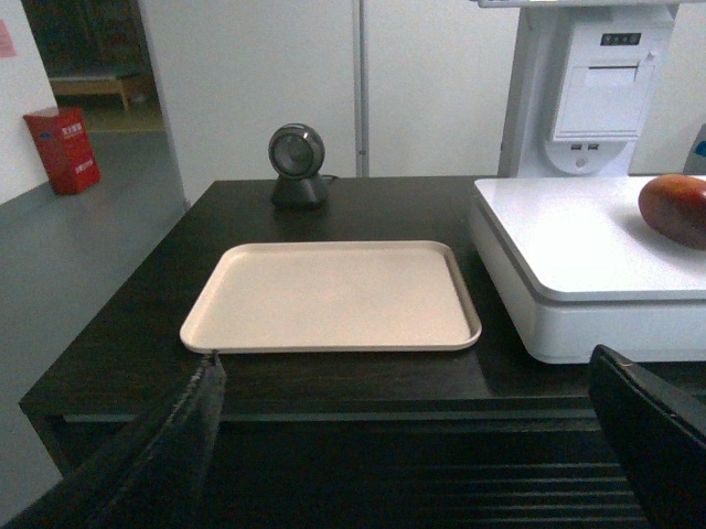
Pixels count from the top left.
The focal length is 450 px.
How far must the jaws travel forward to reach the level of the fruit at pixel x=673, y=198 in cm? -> 30.9 cm
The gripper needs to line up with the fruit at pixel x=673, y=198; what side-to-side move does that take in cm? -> Right by 27.9 cm
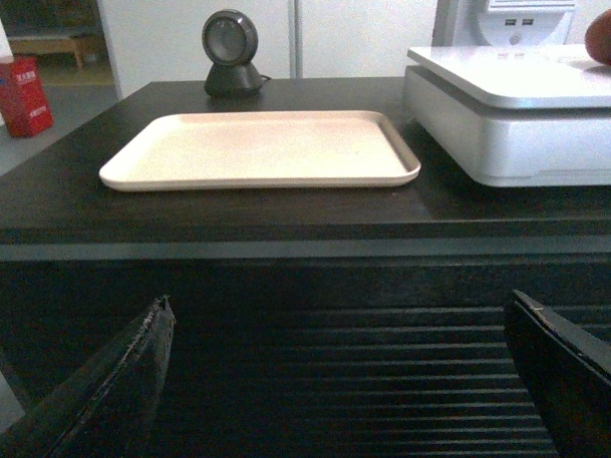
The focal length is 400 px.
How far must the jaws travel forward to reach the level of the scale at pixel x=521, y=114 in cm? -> 22.7 cm
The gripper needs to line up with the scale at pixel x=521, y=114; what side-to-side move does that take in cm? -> Right by 15.9 cm
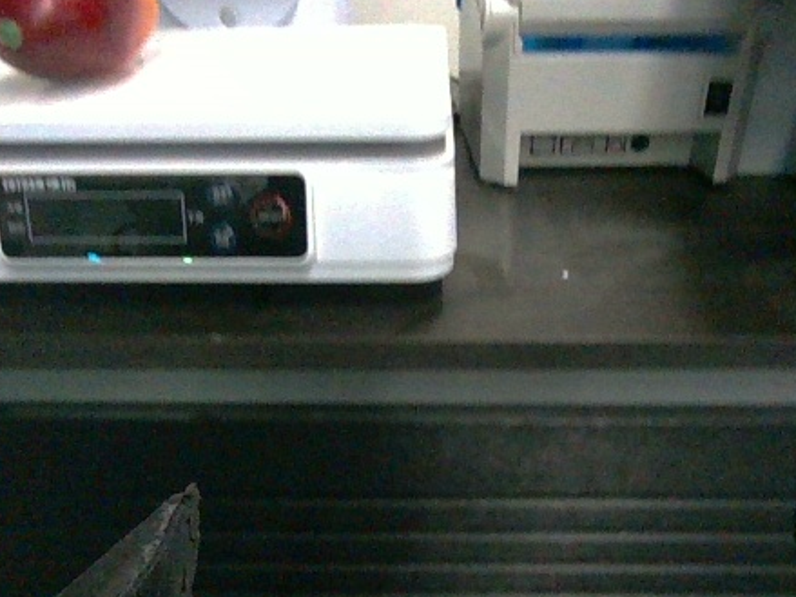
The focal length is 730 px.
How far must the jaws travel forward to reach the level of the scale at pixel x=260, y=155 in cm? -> 22.5 cm
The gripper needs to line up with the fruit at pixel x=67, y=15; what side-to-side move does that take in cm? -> Left by 17.0 cm
